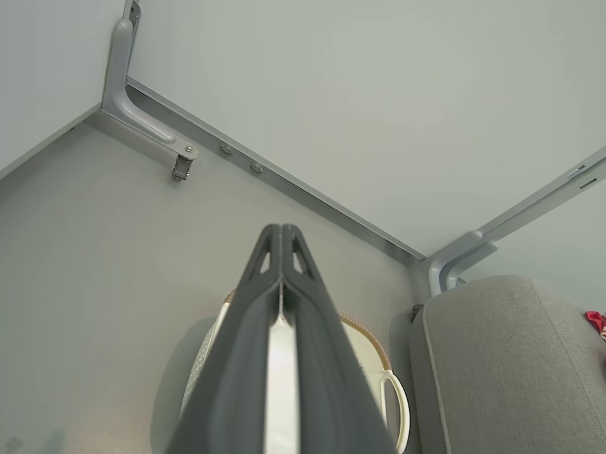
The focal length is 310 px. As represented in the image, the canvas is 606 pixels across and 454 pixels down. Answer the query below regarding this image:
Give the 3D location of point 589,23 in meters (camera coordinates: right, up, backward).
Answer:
(0.494, 0.352, -0.542)

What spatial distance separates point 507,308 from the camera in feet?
1.890

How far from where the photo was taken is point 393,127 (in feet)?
2.302

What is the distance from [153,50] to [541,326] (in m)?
0.913

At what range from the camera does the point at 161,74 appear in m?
0.663

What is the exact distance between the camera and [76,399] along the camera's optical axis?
359 mm

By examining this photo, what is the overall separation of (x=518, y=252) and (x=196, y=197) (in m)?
0.891

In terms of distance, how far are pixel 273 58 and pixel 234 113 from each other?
0.151 meters

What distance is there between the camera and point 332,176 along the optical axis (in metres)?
0.795

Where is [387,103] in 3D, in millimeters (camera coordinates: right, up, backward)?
(177, 261, -669)

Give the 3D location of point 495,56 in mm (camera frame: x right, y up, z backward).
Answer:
(358, 318, -595)

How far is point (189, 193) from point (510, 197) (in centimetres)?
77.6

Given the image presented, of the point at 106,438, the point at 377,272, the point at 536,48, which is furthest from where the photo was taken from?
the point at 377,272

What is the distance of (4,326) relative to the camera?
0.356m

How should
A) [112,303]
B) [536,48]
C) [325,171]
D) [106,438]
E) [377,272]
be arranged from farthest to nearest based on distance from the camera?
[377,272] > [325,171] > [536,48] > [112,303] > [106,438]

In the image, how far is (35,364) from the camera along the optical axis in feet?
1.161

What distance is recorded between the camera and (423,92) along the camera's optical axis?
64.8 cm

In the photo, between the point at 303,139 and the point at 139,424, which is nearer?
the point at 139,424

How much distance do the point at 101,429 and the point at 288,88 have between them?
684 mm

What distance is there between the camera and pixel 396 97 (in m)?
0.659

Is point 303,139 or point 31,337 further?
point 303,139

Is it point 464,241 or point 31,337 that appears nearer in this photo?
point 31,337

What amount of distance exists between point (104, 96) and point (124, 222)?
0.256m
